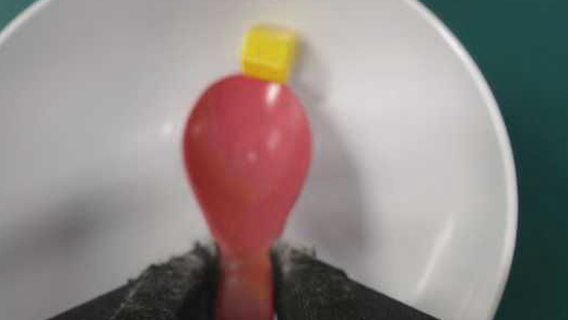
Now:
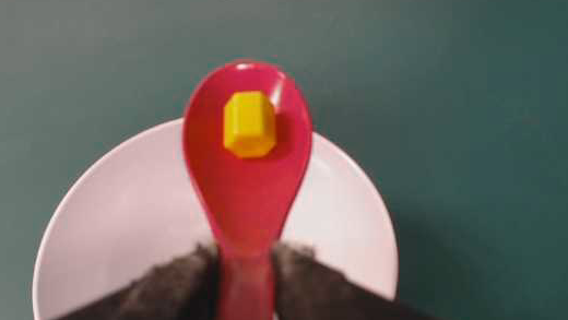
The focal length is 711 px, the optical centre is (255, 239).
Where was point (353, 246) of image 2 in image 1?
[421, 153]
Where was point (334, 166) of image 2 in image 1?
[397, 26]
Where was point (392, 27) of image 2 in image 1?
out of view
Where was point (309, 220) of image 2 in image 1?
[348, 112]
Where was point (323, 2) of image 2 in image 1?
out of view
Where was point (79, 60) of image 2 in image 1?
out of view
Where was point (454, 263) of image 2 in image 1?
[553, 173]
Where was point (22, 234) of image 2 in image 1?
out of view
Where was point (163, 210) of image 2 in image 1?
[126, 98]
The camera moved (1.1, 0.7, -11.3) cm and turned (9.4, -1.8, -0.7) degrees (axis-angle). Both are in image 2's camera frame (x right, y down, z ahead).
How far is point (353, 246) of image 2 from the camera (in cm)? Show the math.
In image 1: (421, 153)
Lens distortion: small
With the camera's turn undone = (421, 153) rotated by (-9.4, 1.8, 0.7) degrees = (444, 272)
Disparity in x = 444 - 353 = 91 px
Pixels from centre = 444 - 255 = 189 px
Depth = (focal length × move right - pixels from centre × move ahead) / disparity = (711 × 1.1 - 189 × (-11.3)) / 91 = (782.1 - (-2135.7)) / 91 = 2917.8 / 91 = 32.1 cm
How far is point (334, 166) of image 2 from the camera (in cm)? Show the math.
In image 1: (397, 26)
Lens distortion: small
With the camera's turn undone = (397, 26) rotated by (-9.4, 1.8, 0.7) degrees = (417, 149)
Disparity in x = 417 - 334 = 83 px
Pixels from centre = 417 - 255 = 162 px
Depth = (focal length × move right - pixels from centre × move ahead) / disparity = (711 × 1.1 - 162 × (-11.3)) / 83 = (782.1 - (-1830.6)) / 83 = 2612.7 / 83 = 31.5 cm
